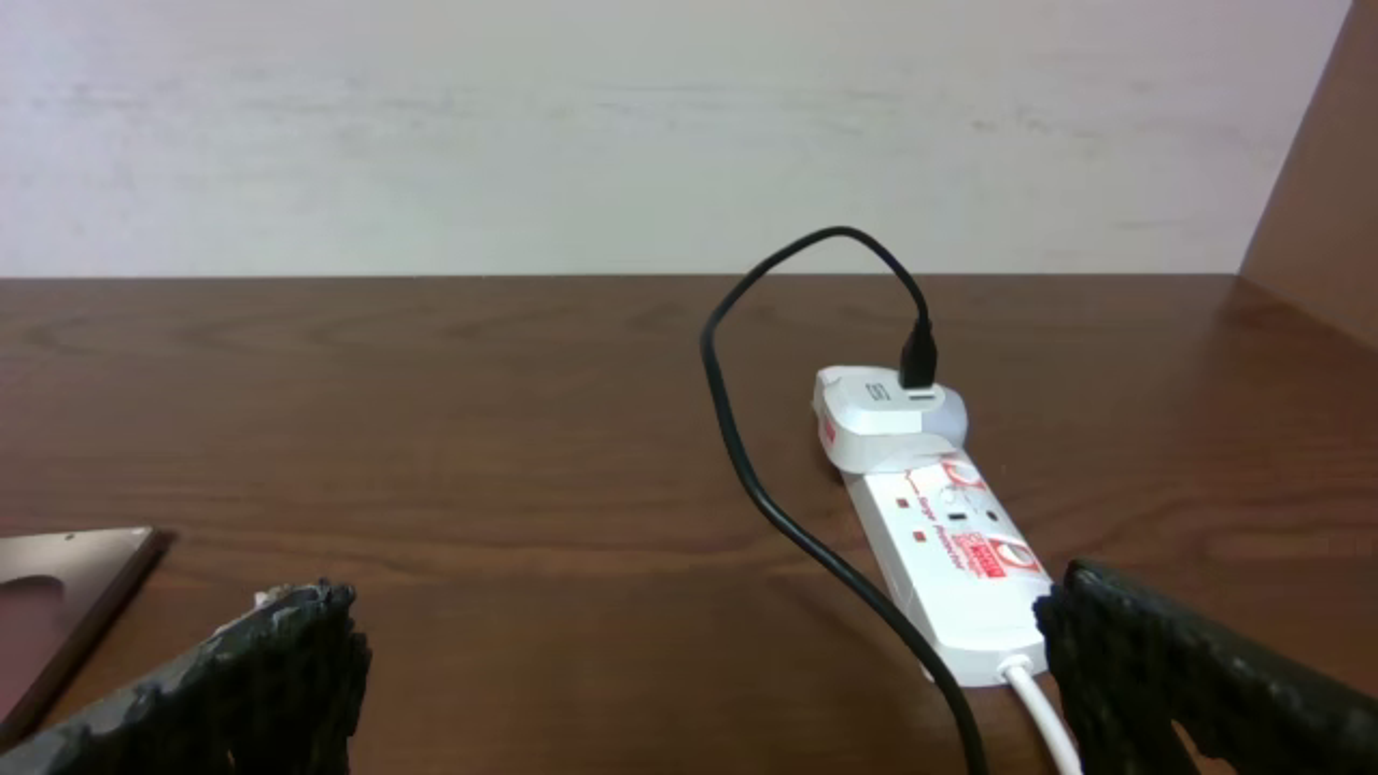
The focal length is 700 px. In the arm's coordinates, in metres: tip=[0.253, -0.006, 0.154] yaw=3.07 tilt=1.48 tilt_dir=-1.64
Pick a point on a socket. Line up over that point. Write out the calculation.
Socket: at (946, 554)
Where the gripper would land: below the picture
Gap right in the picture ≈ 0.114 m
Gap up in the picture ≈ 0.161 m
Picture right, in the arm's axes = (cos(yaw), sin(yaw)) = (cos(3.07), sin(3.07)) = (-0.997, 0.072)
Picture up, in the arm's axes = (-sin(yaw), cos(yaw)) = (-0.072, -0.997)
Move = gap right * picture right + gap up * picture up = 0.114 * (-0.997, 0.072) + 0.161 * (-0.072, -0.997) = (-0.125, -0.152) m
Goal = tip + move = (0.253, -0.006) + (-0.125, -0.152) = (0.128, -0.158) m
Length of the move = sqrt((-0.125)^2 + (-0.152)^2) = 0.197 m
Lined up to begin with (within 0.02 m)? 0.197 >= 0.02, so no
